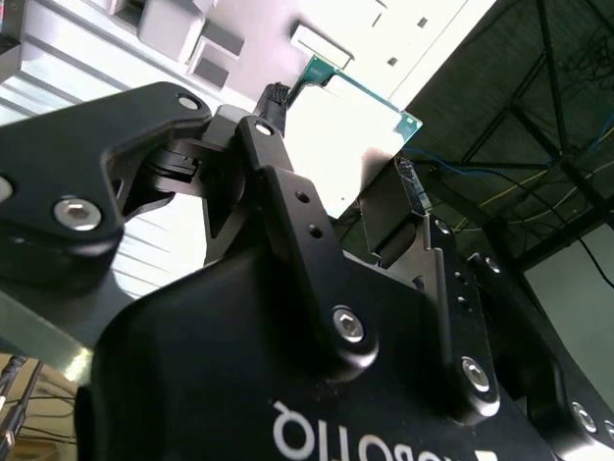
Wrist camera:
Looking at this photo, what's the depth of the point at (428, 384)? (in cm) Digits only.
7.9
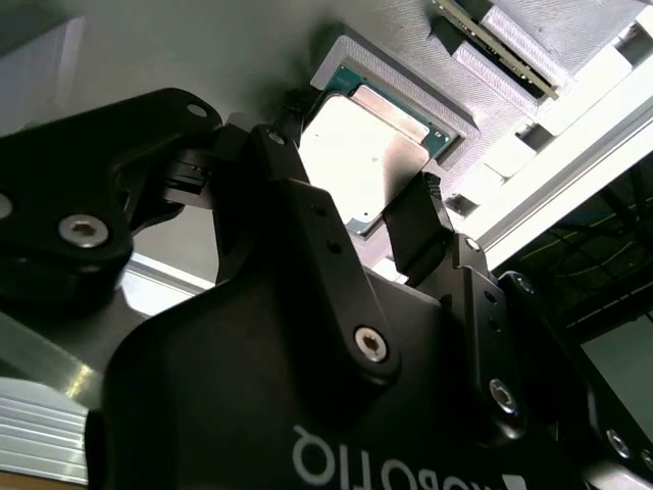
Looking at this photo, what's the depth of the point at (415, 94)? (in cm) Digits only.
12.8
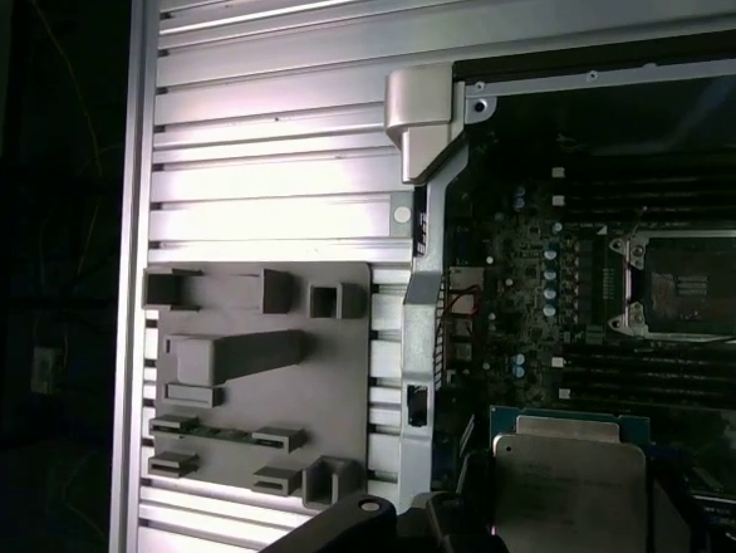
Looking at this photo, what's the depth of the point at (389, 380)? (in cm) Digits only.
38.1
